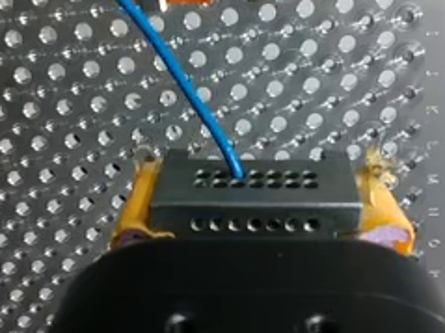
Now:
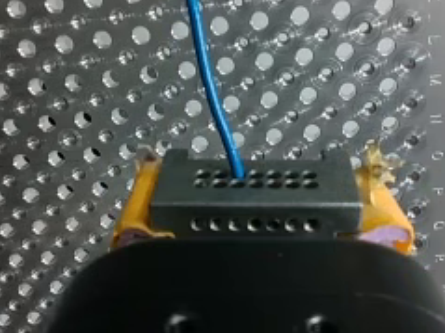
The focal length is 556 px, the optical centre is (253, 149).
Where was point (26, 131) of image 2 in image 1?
[21, 150]
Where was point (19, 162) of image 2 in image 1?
[13, 178]
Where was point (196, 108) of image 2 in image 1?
hidden
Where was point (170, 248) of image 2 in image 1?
on the gripper
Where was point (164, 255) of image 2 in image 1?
on the gripper
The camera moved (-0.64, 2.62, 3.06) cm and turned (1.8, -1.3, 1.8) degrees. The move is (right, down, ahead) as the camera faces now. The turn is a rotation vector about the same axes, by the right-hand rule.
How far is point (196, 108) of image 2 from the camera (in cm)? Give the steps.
Match in image 1: hidden, so can't triangulate
Estimated depth ≈ 29.3 cm
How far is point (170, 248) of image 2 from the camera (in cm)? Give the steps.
Match in image 1: it moves with the camera, so can't triangulate
Estimated depth ≈ 8.8 cm
